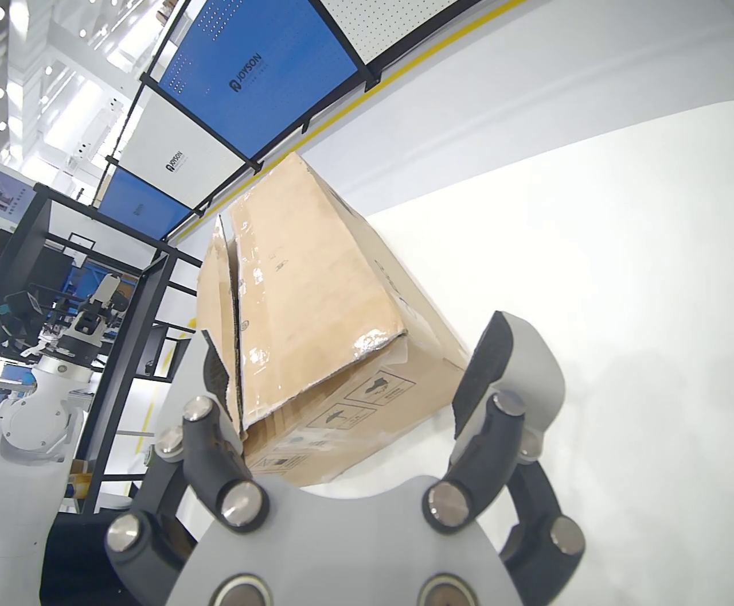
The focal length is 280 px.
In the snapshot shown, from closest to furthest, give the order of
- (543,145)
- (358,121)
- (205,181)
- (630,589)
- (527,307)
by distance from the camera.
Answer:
(630,589), (527,307), (543,145), (358,121), (205,181)

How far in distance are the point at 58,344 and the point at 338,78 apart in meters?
2.479

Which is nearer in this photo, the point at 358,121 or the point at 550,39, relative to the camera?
the point at 550,39

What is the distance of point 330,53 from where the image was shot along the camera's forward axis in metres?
1.899

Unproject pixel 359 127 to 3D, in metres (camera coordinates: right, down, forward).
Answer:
(-0.032, -1.264, 1.938)

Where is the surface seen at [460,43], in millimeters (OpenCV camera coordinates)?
(579, -1582, 1562)

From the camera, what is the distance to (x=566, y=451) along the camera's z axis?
221mm

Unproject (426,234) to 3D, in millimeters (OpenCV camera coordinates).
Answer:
(86, -95, 386)

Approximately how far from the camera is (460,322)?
0.316m

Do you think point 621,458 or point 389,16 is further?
point 389,16

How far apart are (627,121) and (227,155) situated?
3136 millimetres

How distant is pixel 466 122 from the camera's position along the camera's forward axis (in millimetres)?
1322

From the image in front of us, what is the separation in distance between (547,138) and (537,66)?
0.470 meters

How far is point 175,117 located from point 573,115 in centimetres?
307.3

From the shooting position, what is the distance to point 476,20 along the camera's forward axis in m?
1.546

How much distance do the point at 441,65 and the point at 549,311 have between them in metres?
2.009

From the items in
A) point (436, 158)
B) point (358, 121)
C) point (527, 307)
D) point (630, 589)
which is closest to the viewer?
point (630, 589)

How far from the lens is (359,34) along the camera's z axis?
176.8 centimetres

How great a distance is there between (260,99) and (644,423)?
298.2cm

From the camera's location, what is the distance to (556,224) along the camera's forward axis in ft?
0.923

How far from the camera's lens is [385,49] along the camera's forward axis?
1.845m

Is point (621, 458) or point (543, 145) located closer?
point (621, 458)

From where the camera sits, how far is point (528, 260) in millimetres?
290
